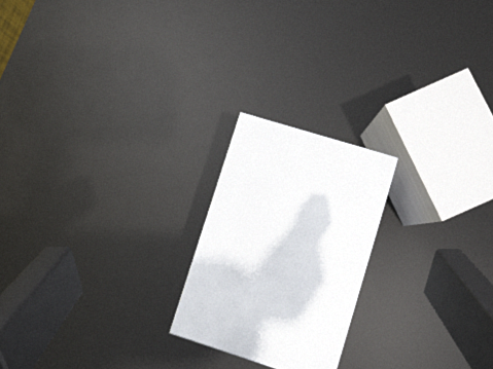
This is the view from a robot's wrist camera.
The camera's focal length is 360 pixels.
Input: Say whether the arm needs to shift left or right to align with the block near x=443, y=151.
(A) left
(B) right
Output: B
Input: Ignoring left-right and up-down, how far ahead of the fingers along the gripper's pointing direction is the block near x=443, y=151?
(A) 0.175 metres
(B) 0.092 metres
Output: B
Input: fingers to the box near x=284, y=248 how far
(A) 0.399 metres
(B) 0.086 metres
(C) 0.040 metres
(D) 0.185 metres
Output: B
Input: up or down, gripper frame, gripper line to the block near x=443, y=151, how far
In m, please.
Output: 0.006 metres up
